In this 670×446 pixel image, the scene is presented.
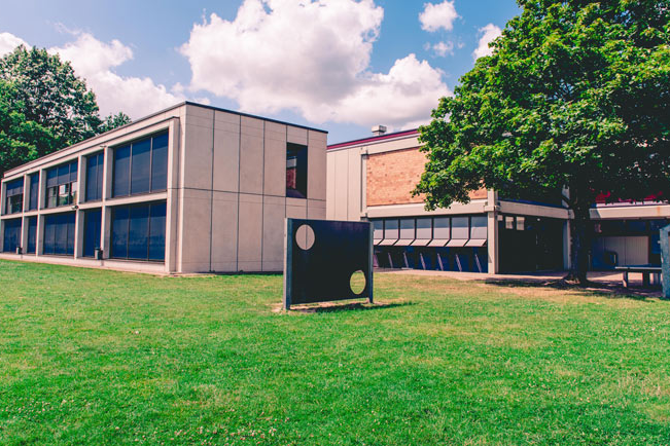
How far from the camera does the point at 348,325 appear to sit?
30.9ft

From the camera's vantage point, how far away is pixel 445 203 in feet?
64.5

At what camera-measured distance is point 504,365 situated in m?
6.49

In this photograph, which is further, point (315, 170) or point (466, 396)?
point (315, 170)

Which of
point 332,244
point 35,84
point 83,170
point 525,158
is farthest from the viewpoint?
point 35,84

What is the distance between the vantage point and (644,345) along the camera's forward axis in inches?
310

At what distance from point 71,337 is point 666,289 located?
51.9ft

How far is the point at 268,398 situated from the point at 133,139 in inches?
992

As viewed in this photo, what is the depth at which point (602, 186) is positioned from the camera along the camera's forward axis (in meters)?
17.0

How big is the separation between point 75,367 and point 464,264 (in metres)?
22.8

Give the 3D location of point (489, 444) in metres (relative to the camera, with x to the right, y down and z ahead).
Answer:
(1.28, 1.83, 4.05)

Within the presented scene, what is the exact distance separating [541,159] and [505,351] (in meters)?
9.22

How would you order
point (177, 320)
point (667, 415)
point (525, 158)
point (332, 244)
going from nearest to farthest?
point (667, 415) → point (177, 320) → point (332, 244) → point (525, 158)

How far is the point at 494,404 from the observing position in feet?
16.4

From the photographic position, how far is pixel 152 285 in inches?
673

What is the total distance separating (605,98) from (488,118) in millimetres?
4186

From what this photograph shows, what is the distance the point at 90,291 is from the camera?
14618 mm

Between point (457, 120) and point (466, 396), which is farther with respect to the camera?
point (457, 120)

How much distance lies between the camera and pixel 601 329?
9.27 metres

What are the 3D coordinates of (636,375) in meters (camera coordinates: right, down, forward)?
(3.80, 1.92, 6.13)

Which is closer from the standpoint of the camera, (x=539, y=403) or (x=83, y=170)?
(x=539, y=403)

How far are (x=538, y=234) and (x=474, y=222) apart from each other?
5844 millimetres

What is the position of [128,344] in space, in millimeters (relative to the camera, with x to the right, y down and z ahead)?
(-3108, 1831, 7422)
